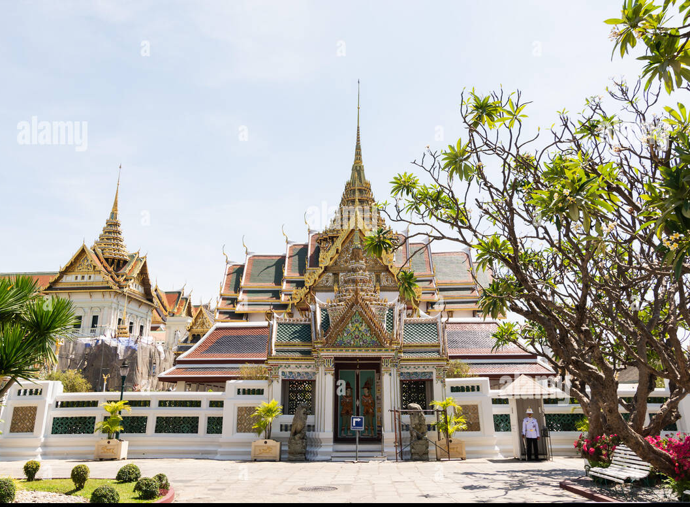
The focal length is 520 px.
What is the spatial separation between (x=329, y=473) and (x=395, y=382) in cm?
598

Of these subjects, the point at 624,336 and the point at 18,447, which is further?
the point at 18,447

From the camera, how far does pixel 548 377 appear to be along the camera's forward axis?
2148 cm

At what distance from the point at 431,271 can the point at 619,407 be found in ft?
60.4

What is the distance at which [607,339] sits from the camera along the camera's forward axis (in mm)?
14844

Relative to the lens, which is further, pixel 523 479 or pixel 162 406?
pixel 162 406

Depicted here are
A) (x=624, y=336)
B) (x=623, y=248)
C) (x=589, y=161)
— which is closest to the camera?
(x=589, y=161)

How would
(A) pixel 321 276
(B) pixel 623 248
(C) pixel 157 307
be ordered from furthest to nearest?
(C) pixel 157 307
(A) pixel 321 276
(B) pixel 623 248

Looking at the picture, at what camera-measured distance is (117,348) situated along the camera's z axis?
43307mm

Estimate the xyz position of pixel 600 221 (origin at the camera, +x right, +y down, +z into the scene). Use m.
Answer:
(3.73, -0.47, 7.61)

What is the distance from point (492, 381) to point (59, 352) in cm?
3734

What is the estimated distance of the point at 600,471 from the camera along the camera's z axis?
31.2ft

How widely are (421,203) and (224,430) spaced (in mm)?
10249

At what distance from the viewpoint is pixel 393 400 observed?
17.3m

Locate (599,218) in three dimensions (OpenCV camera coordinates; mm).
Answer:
(3584, -499, 7352)

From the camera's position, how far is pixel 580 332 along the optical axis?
9.72 m

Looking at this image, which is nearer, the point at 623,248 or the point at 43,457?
the point at 623,248

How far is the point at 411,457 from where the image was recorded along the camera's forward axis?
1586cm

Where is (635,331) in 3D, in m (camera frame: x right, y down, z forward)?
(6.17, 1.66, 11.11)

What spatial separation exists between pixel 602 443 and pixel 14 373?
35.1 ft

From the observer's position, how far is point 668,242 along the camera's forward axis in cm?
660

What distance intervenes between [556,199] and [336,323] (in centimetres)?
1167

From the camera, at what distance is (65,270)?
5211 centimetres
